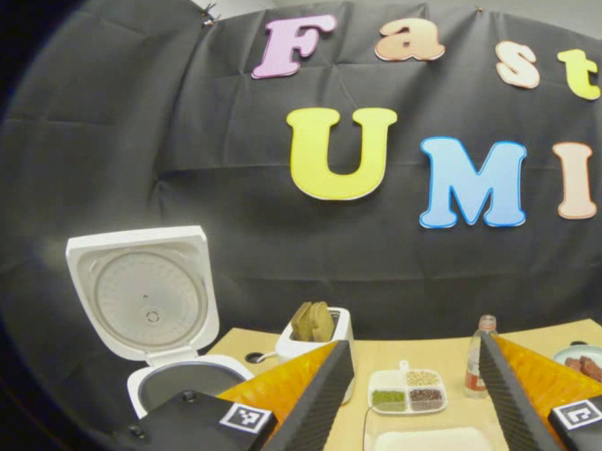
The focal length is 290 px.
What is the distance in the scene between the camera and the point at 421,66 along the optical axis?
797 millimetres

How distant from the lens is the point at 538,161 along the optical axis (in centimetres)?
69.7

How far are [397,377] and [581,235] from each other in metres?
0.855

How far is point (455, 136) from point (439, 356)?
2.576ft

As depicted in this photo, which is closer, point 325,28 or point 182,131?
point 325,28

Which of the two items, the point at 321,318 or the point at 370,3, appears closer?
the point at 321,318

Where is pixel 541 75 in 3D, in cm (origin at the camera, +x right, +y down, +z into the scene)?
(81.1, -65.8, 64.1)

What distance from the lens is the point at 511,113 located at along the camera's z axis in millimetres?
710

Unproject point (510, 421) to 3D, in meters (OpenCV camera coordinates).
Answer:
(0.065, 0.086, 0.061)

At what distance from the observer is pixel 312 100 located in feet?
3.012

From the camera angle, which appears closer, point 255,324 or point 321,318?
point 321,318

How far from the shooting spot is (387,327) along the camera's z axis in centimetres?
92.1

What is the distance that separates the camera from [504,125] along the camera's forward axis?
72.5cm

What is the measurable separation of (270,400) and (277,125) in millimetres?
974

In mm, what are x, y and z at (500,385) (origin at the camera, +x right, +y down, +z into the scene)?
(74, 80, 82)

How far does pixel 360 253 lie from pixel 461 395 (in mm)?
572

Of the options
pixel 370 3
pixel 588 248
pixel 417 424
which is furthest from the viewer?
pixel 370 3

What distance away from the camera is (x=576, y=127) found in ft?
2.037

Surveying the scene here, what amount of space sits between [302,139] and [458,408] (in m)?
0.962

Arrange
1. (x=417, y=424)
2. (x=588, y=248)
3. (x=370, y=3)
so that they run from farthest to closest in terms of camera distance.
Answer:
(x=370, y=3), (x=588, y=248), (x=417, y=424)

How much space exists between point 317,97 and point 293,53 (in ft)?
0.908

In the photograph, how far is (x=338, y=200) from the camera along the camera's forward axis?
2.977ft

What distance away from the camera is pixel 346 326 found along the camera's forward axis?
64.3 cm
